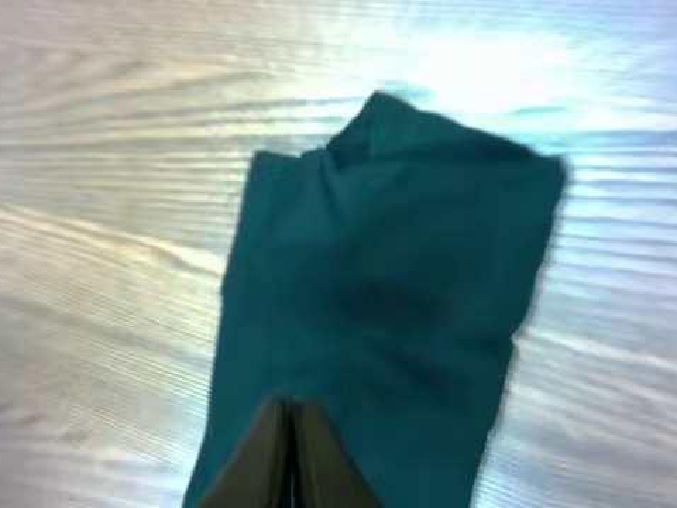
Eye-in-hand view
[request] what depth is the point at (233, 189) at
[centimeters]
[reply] 29.4 cm.
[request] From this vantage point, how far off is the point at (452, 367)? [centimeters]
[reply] 26.5 cm.
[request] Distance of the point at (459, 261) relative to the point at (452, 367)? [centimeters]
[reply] 6.0 cm.
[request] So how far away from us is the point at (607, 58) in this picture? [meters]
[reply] 0.248 m.
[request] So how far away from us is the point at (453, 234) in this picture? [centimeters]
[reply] 25.5 cm.
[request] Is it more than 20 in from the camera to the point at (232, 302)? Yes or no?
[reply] No.
